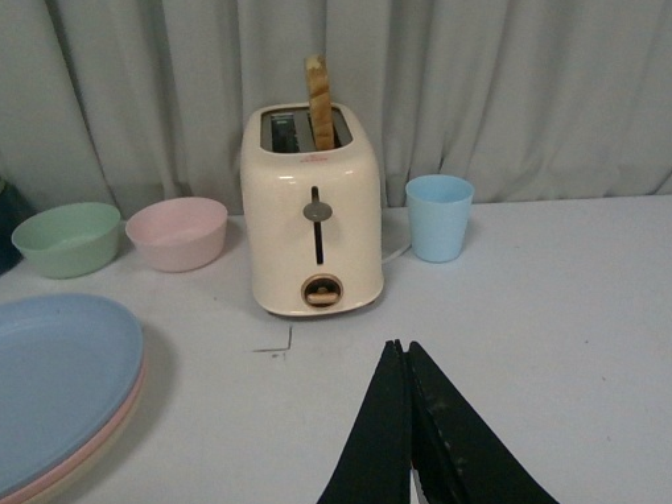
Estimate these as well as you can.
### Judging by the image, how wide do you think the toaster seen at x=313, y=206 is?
The toaster seen at x=313, y=206 is roughly 12.2 centimeters across.

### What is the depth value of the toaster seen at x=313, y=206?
Relative to the camera, the toaster seen at x=313, y=206 sits at a depth of 43.7 centimeters.

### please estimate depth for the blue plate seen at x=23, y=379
Measured from the camera, the blue plate seen at x=23, y=379 is 45.9 centimeters away.

